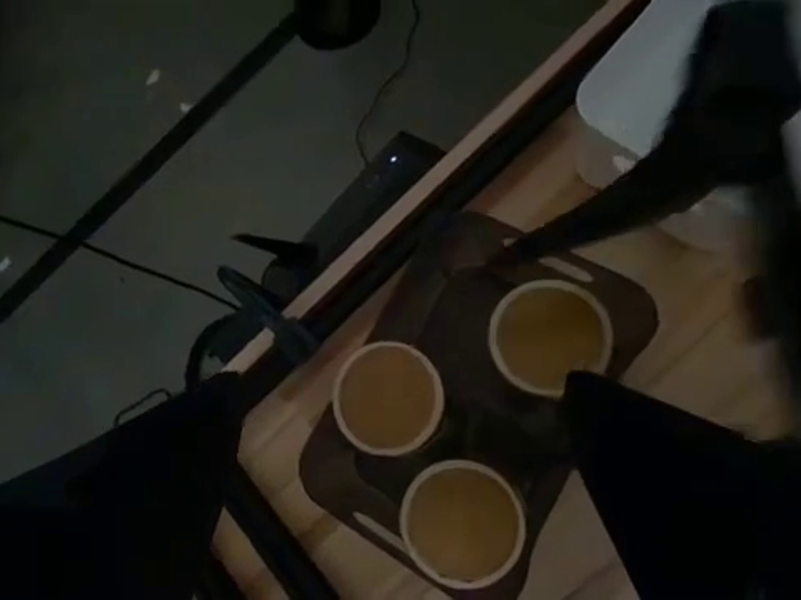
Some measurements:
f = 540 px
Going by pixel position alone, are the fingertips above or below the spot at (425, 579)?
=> Above.
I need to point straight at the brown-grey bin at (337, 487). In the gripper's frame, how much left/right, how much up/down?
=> Left by 1.0 inches, down by 6.7 inches.
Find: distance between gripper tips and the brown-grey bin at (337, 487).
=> 10.0 inches.
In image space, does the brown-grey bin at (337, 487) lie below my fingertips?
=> Yes.
